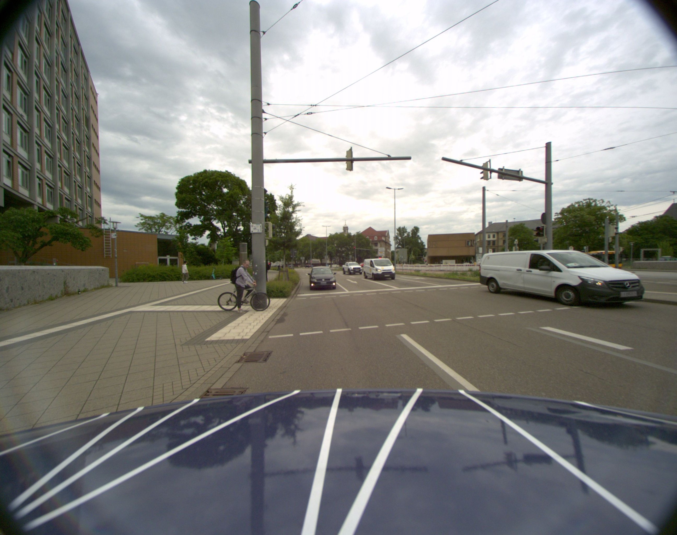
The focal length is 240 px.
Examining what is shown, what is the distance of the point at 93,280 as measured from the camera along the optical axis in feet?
43.3

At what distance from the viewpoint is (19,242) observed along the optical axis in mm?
17131

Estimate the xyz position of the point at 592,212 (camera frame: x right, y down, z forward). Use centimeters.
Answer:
(7433, -1693, 7001)

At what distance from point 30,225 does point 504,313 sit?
1205 inches

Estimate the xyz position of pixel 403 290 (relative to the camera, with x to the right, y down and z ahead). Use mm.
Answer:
(3742, 1191, 13956)

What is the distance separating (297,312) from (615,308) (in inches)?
407

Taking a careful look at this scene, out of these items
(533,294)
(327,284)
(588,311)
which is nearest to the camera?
(588,311)

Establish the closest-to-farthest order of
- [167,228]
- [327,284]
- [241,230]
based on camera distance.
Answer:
[327,284], [241,230], [167,228]

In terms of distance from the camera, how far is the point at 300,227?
1626cm

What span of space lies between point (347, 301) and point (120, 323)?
754cm

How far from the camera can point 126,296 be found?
11.4 metres

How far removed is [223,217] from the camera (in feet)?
134

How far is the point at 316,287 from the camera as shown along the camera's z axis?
47.2ft

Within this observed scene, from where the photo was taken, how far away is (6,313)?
24.1ft

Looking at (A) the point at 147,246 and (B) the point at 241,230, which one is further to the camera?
(B) the point at 241,230

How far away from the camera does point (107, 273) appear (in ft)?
49.5

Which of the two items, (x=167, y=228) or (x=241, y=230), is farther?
(x=167, y=228)

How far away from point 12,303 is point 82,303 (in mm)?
1802

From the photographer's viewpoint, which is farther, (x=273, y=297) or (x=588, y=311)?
(x=273, y=297)

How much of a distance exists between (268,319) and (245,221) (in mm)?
43466

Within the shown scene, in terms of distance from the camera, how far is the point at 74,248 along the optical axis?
22.8 m

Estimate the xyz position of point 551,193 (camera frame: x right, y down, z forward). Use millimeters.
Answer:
(10420, -3767, 11694)

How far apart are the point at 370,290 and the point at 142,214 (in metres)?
77.7
